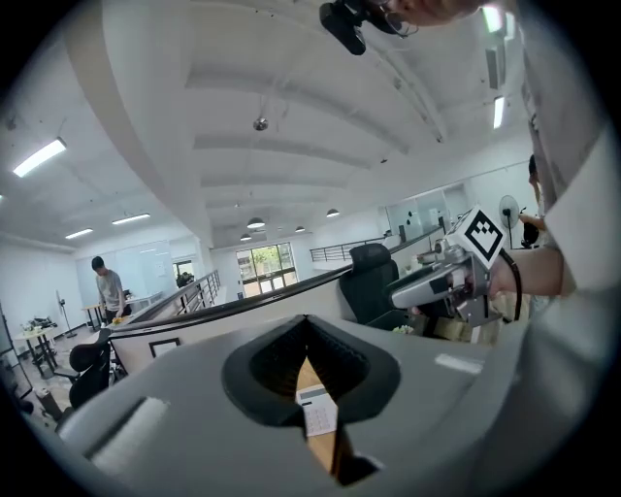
Next: the spot at pixel [419, 258] or the spot at pixel [375, 129], which is closer to the camera? Reply in plain English. -> The spot at pixel [419, 258] is nearer the lens.
quick check: the spot at pixel [279, 187] or the spot at pixel [213, 147] closer to cam? Reply in plain English. -> That would be the spot at pixel [213, 147].
Which is closer to the camera if you compare the spot at pixel [276, 210] and the spot at pixel [329, 179]? Reply in plain English. -> Should be the spot at pixel [329, 179].
